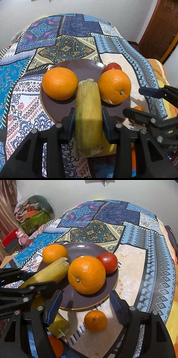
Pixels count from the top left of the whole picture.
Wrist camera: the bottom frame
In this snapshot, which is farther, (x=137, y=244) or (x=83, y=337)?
(x=137, y=244)

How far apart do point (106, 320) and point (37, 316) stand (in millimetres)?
99

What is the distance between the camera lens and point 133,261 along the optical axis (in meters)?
0.187

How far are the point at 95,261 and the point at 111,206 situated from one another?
0.441 m

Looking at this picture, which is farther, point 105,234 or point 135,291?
point 105,234

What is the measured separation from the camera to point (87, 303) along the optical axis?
0.140 m

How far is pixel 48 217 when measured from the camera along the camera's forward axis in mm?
1249

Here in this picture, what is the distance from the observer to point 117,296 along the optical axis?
0.094m

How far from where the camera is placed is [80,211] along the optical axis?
0.407 m

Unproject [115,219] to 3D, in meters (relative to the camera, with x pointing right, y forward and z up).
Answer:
(0.117, 0.316, 0.215)

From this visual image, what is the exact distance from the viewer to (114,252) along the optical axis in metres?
0.230

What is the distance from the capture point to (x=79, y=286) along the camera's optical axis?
131 mm

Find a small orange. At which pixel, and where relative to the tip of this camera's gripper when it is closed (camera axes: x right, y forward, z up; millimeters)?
[96, 321], offset (16, -22, -36)

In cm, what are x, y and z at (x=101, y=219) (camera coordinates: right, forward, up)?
(5.8, 32.7, 22.0)

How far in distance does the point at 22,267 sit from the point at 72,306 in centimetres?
24.2

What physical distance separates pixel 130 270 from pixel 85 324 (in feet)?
0.467

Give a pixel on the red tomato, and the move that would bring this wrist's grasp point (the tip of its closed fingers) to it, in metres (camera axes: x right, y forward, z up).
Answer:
(107, 262), offset (0.040, 0.030, 0.053)

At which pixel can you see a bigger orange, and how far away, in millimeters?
(86, 274), 123 millimeters

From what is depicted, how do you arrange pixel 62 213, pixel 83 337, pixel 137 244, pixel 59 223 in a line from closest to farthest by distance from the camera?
pixel 83 337 < pixel 137 244 < pixel 59 223 < pixel 62 213

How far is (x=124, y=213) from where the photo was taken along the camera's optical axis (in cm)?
32.6
